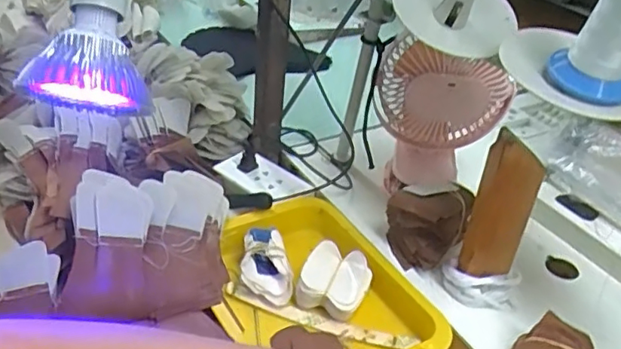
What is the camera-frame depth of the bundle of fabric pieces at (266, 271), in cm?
62.9
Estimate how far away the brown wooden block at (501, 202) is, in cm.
53.0
